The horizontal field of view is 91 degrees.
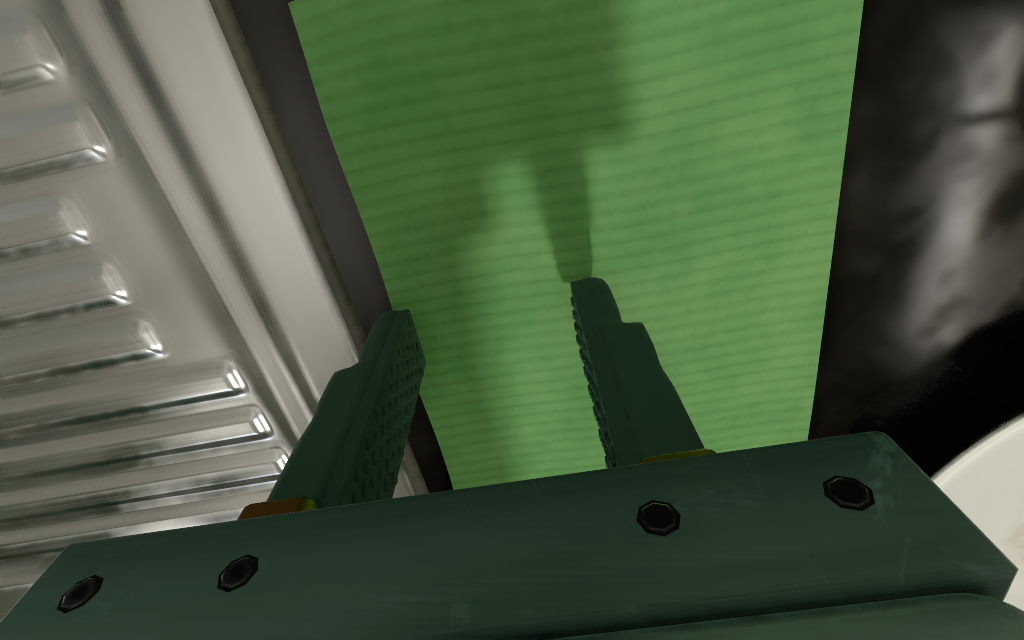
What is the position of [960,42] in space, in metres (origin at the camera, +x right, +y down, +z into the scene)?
(0.120, -0.075, 0.135)

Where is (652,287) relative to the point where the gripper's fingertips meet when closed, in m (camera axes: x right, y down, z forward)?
(0.052, -0.012, 0.014)

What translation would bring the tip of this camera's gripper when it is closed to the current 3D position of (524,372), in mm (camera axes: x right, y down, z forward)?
(10, 18, 30)

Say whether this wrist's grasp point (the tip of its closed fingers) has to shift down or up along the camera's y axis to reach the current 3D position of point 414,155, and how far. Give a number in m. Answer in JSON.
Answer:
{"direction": "up", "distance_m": 0.049}

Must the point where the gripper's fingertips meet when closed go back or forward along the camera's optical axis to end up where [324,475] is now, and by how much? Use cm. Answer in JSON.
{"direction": "back", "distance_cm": 6.1}

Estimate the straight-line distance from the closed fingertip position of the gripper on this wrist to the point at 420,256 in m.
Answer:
0.03

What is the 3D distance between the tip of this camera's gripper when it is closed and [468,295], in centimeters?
2.0

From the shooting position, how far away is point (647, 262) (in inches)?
6.39

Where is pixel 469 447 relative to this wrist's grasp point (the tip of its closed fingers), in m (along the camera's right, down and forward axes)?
(-0.012, 0.050, 0.048)

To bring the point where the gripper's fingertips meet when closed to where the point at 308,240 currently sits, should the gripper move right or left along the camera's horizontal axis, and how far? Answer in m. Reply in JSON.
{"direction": "left", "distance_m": 0.060}

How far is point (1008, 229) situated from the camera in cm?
16.0

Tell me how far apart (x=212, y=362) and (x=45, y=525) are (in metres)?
0.14

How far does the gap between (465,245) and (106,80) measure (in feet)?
0.36

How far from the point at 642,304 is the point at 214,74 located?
0.470 feet

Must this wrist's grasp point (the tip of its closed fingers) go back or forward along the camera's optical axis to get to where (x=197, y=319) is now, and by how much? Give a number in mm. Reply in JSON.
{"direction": "forward", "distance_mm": 31}

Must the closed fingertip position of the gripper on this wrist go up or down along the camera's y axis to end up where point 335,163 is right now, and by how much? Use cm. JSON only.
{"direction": "up", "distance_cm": 4.8}

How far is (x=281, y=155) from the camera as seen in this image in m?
0.15

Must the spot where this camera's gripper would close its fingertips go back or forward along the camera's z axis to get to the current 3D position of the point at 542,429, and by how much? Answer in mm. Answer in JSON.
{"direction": "forward", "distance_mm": 43}

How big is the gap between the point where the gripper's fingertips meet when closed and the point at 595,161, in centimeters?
5.6

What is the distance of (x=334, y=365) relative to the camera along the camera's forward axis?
0.18 m
